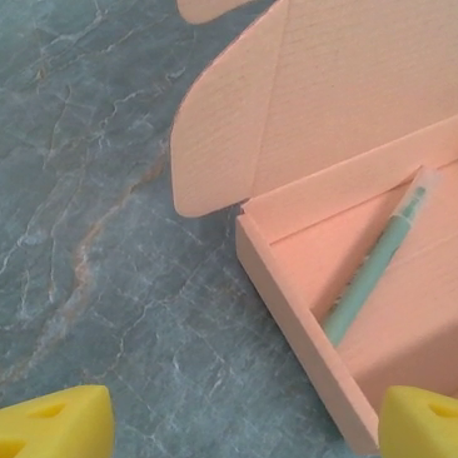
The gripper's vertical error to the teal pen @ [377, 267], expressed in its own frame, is 0.045m down.
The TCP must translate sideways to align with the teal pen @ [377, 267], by 0.061m right.
